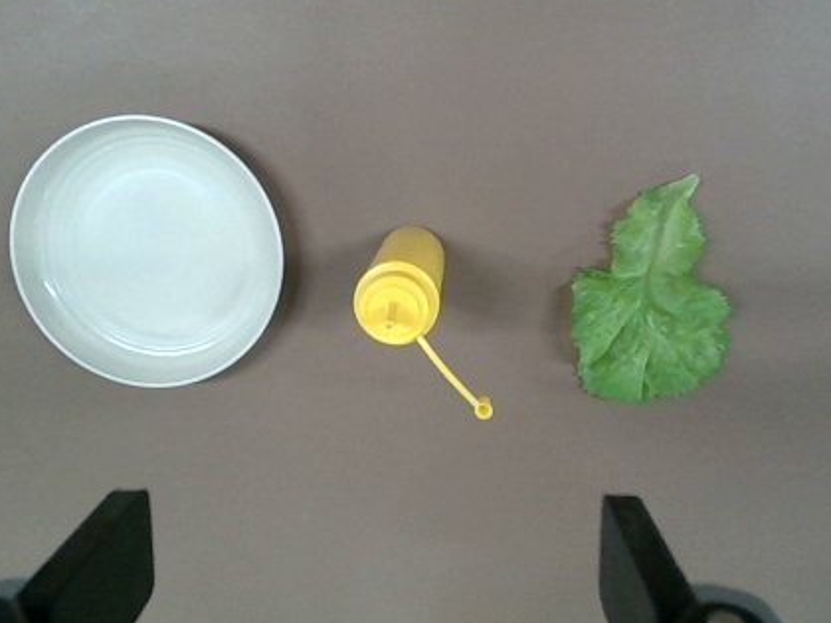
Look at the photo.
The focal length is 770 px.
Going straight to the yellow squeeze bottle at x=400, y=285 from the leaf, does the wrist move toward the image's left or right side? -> Left.
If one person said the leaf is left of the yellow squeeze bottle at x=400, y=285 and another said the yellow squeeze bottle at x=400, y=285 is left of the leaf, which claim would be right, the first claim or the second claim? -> The second claim.
